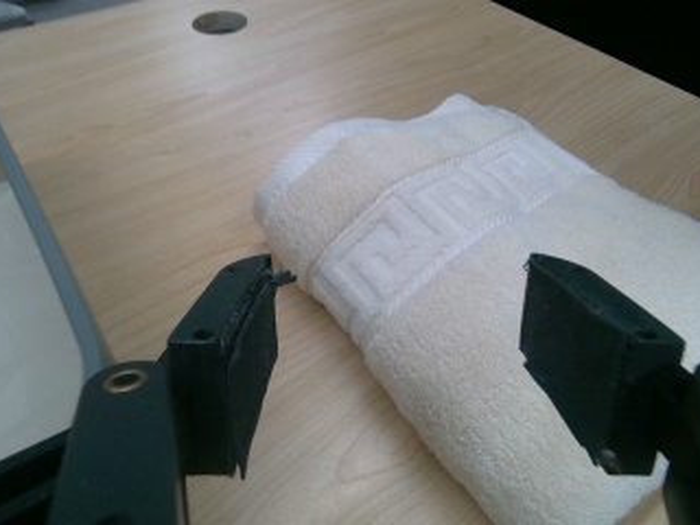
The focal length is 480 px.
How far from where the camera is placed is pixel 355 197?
0.210 metres

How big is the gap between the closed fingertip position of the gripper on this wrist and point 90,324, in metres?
0.076

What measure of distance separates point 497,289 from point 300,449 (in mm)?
100

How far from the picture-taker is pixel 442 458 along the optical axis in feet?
0.575

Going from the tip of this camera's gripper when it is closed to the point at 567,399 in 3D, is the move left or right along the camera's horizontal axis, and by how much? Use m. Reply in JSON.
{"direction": "right", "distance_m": 0.029}

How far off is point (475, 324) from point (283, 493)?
96 millimetres

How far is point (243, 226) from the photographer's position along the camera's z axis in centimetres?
26.5

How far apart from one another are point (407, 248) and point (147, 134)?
0.216m

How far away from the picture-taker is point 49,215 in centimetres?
26.7

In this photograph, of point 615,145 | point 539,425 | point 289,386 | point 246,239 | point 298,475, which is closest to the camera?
point 539,425

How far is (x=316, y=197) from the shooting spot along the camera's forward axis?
0.215 metres

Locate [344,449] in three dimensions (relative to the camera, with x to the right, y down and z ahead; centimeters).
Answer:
(-0.2, 7.4, 18.8)

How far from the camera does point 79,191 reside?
281 mm

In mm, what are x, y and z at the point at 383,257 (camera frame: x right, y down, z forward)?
(14, -2, 197)

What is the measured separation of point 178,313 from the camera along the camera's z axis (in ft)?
0.747

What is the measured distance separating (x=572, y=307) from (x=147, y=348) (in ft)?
0.620

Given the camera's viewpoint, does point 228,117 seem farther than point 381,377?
Yes

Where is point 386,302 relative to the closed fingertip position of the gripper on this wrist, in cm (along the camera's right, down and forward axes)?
(0.5, 0.8, 7.5)

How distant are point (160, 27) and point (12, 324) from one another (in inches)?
12.30

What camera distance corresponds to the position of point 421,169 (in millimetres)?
221

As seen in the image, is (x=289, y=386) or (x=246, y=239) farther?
(x=246, y=239)

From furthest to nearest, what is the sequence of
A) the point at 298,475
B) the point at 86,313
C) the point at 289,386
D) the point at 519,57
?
the point at 519,57 → the point at 289,386 → the point at 298,475 → the point at 86,313

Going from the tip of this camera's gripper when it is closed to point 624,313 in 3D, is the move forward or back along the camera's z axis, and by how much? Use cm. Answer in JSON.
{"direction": "back", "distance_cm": 3.8}

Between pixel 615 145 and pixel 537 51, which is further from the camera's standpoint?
pixel 537 51

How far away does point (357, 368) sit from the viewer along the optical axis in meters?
0.212

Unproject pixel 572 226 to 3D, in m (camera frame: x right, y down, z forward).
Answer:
(0.099, -0.016, 0.212)

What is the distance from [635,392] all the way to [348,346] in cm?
15.5
